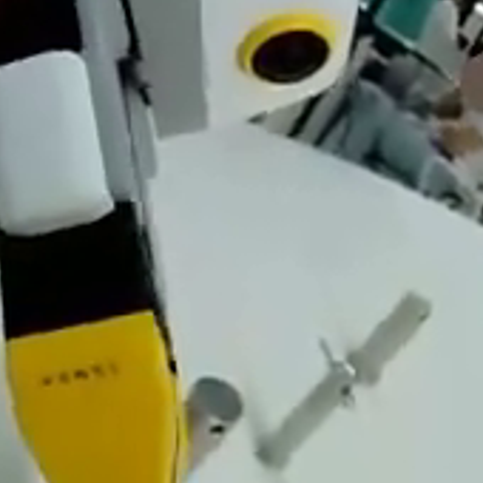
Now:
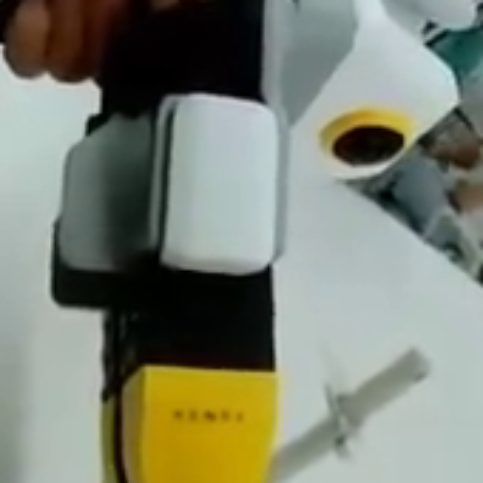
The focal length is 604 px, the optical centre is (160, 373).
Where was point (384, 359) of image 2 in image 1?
[386, 309]
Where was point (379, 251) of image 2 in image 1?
[363, 206]
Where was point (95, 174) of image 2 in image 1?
moved
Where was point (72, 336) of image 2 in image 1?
hidden
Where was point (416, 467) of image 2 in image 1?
[441, 410]
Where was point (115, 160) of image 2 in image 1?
moved
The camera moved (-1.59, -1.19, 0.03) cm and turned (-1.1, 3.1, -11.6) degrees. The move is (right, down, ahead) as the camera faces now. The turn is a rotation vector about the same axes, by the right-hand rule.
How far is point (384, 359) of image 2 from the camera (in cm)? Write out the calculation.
Same point in image 1: (386, 309)
Lens distortion: too large to triangulate
Estimated depth ≈ 45.8 cm
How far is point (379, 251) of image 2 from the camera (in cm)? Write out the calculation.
Same point in image 1: (363, 206)
Lens distortion: too large to triangulate
Estimated depth ≈ 60.2 cm
